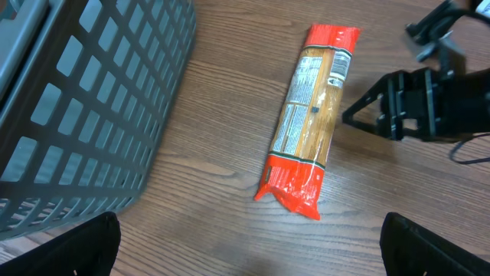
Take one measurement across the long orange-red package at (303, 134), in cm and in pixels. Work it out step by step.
Actual size ~ 28.3 cm
Edge pixels: (287, 208), (327, 25)
Size in pixels = sqrt((327 - 287)**2 + (208 - 25)**2) = 187 px
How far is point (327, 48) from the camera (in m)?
0.369
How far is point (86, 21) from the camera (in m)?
0.166
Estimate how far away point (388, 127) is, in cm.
24.5
